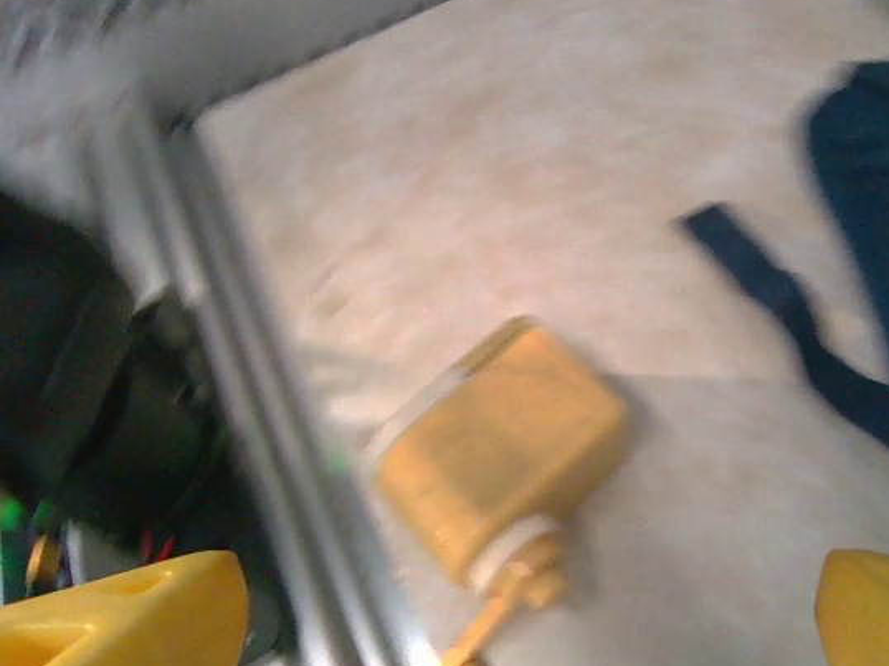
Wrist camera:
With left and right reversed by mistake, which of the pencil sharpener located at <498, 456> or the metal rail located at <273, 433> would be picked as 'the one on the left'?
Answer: The pencil sharpener.
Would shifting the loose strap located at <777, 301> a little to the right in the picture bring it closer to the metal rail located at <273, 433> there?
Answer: No.
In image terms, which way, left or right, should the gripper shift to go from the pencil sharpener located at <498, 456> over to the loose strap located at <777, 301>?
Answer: Right.
